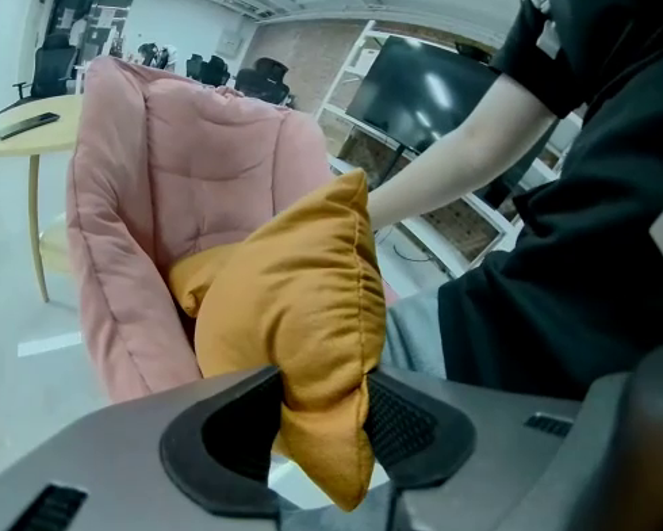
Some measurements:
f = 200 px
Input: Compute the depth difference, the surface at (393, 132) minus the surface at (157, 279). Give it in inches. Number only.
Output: 35.0
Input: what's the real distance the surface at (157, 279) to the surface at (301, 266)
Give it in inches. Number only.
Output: 13.2
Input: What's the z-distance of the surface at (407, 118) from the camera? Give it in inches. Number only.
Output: 42.7
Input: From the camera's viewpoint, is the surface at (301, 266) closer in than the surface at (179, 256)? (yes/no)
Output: Yes
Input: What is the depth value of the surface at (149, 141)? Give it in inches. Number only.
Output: 11.2
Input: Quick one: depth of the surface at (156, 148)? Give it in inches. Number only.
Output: 11.8
